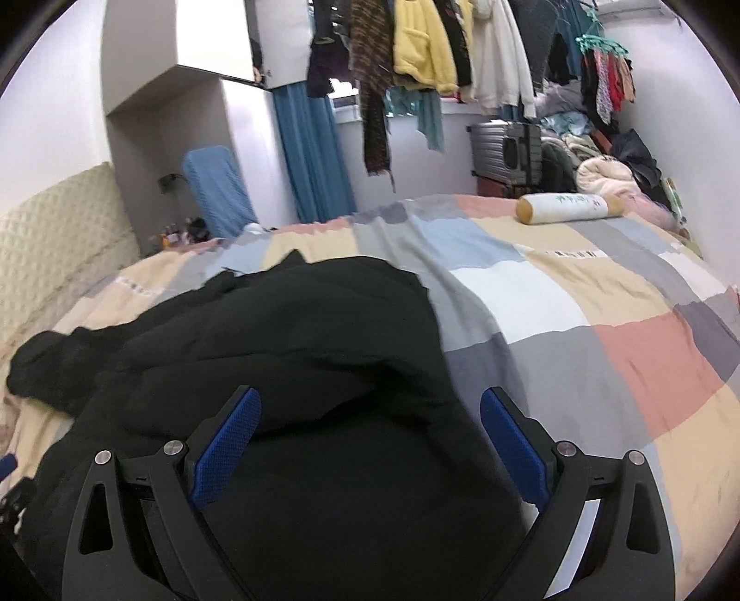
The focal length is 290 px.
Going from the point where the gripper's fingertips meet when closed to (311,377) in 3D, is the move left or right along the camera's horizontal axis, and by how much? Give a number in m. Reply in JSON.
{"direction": "left", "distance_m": 0.038}

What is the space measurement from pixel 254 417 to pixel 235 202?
1166mm

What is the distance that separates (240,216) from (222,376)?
106.0cm

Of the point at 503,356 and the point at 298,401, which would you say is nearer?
the point at 298,401

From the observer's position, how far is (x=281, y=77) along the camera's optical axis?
1336mm

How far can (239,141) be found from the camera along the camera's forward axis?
1.09 metres

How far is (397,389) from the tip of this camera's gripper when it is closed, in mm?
66

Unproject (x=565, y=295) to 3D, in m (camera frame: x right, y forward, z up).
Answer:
(0.284, 0.334, 0.017)

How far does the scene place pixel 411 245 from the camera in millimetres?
523

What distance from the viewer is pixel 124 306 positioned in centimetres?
52.3

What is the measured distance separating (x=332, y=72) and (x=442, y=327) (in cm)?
158.3

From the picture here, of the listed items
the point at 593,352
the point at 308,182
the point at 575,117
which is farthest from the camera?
the point at 308,182

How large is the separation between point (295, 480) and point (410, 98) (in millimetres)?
1653

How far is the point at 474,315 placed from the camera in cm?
32.7

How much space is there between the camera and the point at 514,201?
0.73 m

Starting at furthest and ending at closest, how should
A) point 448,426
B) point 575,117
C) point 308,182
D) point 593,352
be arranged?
point 308,182, point 575,117, point 593,352, point 448,426

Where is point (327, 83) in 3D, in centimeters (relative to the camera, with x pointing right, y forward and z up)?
(-22.3, 122.6, 127.3)

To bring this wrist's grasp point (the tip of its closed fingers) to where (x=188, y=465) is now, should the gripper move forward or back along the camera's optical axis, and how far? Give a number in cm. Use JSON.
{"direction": "back", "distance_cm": 7.0}

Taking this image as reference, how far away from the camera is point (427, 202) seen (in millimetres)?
719

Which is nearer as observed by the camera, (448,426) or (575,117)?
(448,426)

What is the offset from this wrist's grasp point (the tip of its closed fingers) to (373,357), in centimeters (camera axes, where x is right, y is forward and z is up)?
(0.3, 5.0, 0.5)

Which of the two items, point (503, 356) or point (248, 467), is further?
point (503, 356)

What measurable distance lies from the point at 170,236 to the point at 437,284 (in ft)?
4.05

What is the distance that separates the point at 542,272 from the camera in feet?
1.28

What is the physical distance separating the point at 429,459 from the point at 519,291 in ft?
0.92

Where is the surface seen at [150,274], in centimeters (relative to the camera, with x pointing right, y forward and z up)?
(-61.6, 62.9, 9.4)

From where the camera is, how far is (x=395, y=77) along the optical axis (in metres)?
0.90
